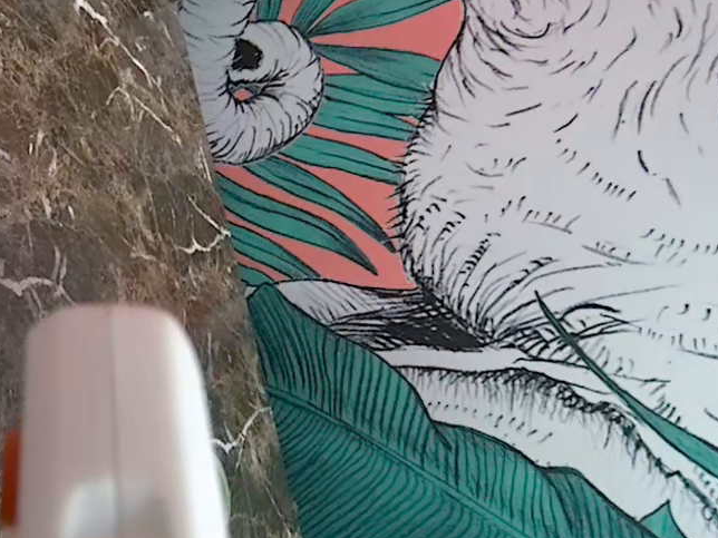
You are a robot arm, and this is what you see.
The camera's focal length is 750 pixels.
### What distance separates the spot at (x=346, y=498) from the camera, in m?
I'd say 0.845 metres.

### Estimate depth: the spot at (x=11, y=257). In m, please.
I'd say 0.367 metres.

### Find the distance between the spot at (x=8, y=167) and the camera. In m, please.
Maybe 0.386 metres.

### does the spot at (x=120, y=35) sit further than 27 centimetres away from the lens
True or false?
true

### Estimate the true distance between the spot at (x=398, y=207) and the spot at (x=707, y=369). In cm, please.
Roughly 29.5 centimetres.

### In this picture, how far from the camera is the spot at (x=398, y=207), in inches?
About 34.0 inches.

